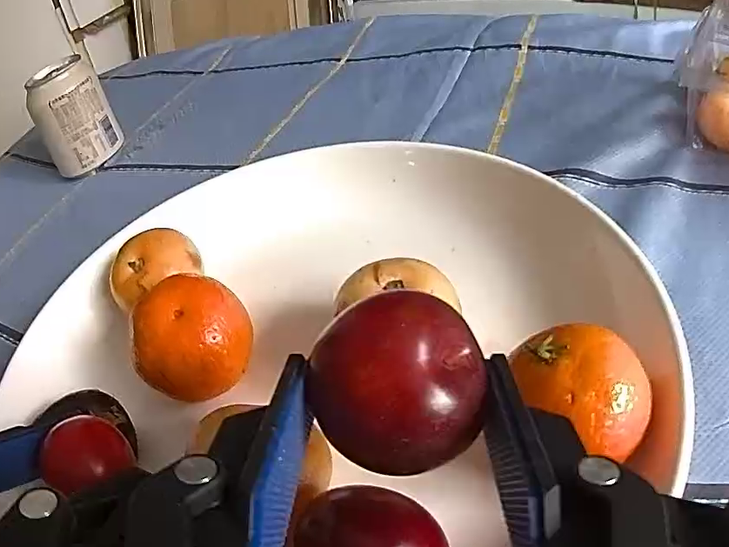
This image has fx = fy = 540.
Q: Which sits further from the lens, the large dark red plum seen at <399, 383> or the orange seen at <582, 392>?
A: orange
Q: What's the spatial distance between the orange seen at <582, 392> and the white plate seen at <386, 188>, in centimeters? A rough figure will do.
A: 15
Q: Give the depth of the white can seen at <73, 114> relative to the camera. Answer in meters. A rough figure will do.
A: 0.35
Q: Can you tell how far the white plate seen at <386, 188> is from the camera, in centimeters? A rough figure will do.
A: 25
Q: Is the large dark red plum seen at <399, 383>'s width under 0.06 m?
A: yes
